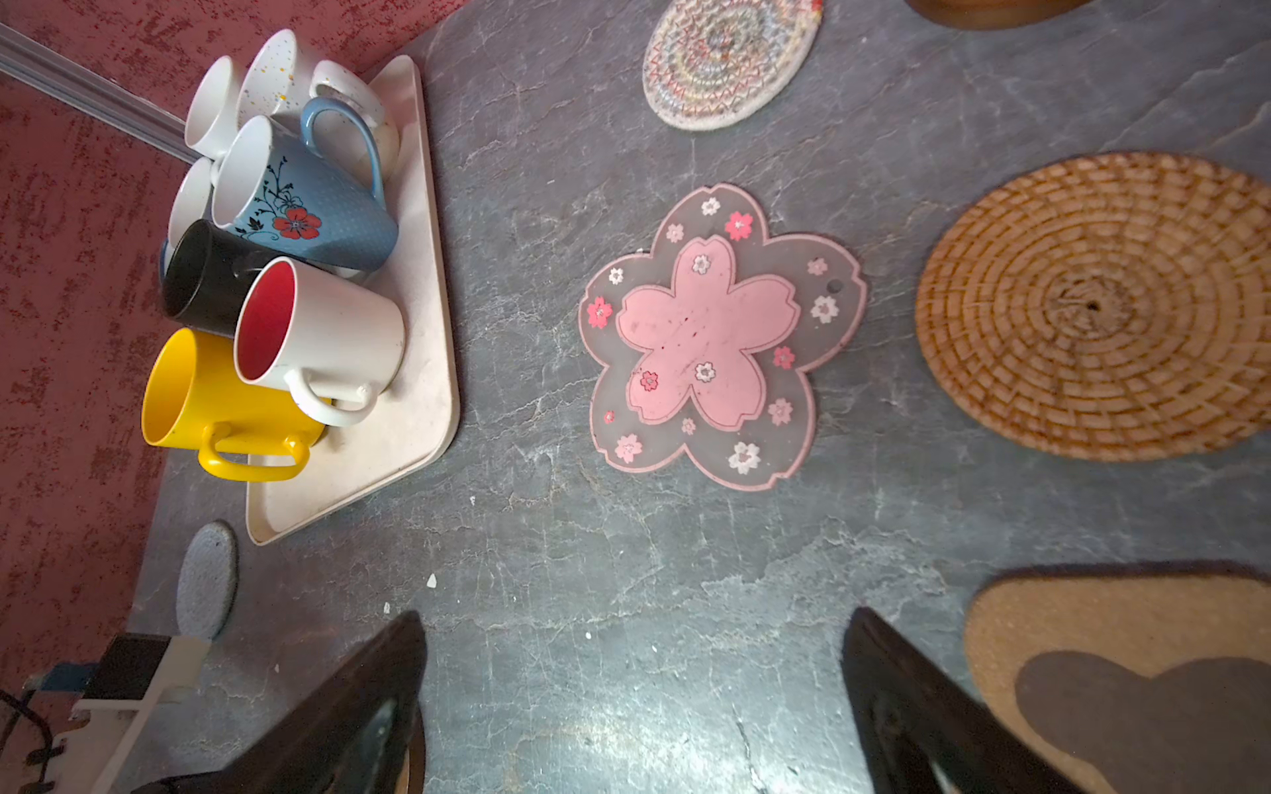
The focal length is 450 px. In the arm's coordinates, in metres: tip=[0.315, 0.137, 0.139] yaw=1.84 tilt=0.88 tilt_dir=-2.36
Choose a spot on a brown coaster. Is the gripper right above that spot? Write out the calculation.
Brown coaster: at (1123, 668)
Going straight down, the gripper lands at: (764, 575)
Offset right in the image: about 0.108 m
Offset up in the image: about -0.021 m
Image right, in the arm's axes = (cos(yaw), sin(yaw)) = (cos(1.84), sin(1.84)) = (-0.266, 0.964)
Image up, in the arm's axes = (-sin(yaw), cos(yaw)) = (-0.964, -0.266)
Move = offset right * image right + offset up * image up = 0.108 * (-0.266, 0.964) + (-0.021) * (-0.964, -0.266) = (-0.008, 0.110) m
Target = tip + move = (0.315, 0.137) + (-0.008, 0.110) = (0.307, 0.247) m
Distance to move = sqrt((-0.008)^2 + 0.110^2) = 0.110 m
Lined up (within 0.02 m)? 0.110 >= 0.02, so no
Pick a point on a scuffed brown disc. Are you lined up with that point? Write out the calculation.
Scuffed brown disc: at (1096, 329)
Going straight down, the gripper lands at: (764, 575)
Offset right in the image: about 0.124 m
Offset up in the image: about 0.083 m
Image right, in the arm's axes = (cos(yaw), sin(yaw)) = (cos(1.84), sin(1.84)) = (-0.266, 0.964)
Image up, in the arm's axes = (-sin(yaw), cos(yaw)) = (-0.964, -0.266)
Move = offset right * image right + offset up * image up = 0.124 * (-0.266, 0.964) + 0.083 * (-0.964, -0.266) = (-0.113, 0.097) m
Target = tip + move = (0.315, 0.137) + (-0.113, 0.097) = (0.202, 0.234) m
Distance to move = sqrt((-0.113)^2 + 0.097^2) = 0.149 m
Lined up (within 0.02 m)? 0.149 >= 0.02, so no
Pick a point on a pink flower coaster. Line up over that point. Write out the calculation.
Pink flower coaster: at (712, 318)
Going straight down, the gripper lands at: (764, 575)
Offset right in the image: about -0.016 m
Offset up in the image: about 0.118 m
Image right, in the arm's axes = (cos(yaw), sin(yaw)) = (cos(1.84), sin(1.84)) = (-0.266, 0.964)
Image up, in the arm's axes = (-sin(yaw), cos(yaw)) = (-0.964, -0.266)
Move = offset right * image right + offset up * image up = -0.016 * (-0.266, 0.964) + 0.118 * (-0.964, -0.266) = (-0.109, -0.047) m
Target = tip + move = (0.315, 0.137) + (-0.109, -0.047) = (0.206, 0.090) m
Distance to move = sqrt((-0.109)^2 + (-0.047)^2) = 0.119 m
Lined up before moving (within 0.02 m)? 0.119 >= 0.02, so no
